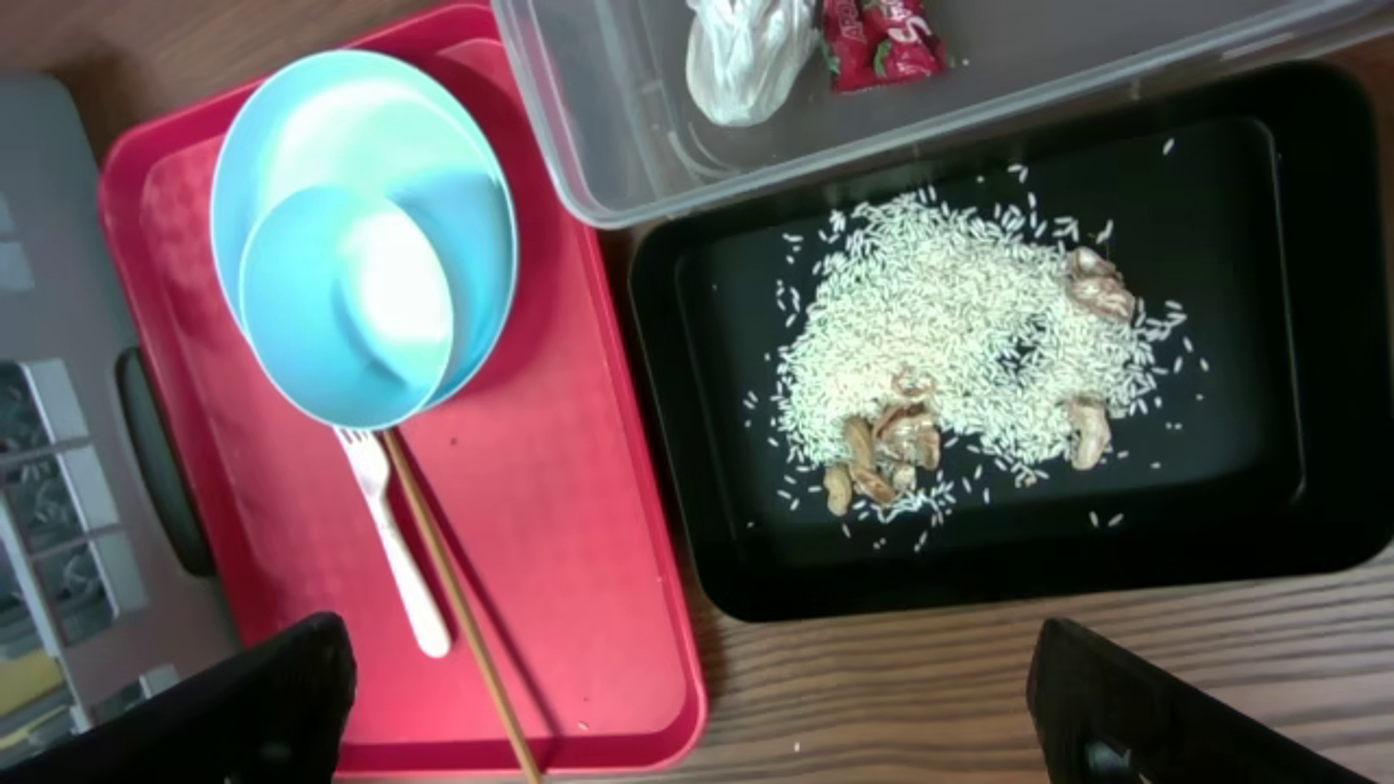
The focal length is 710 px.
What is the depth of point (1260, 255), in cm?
28.0
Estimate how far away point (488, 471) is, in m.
0.390
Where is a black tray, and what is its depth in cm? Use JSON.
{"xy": [1246, 214], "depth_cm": 27.8}
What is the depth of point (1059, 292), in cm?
29.9
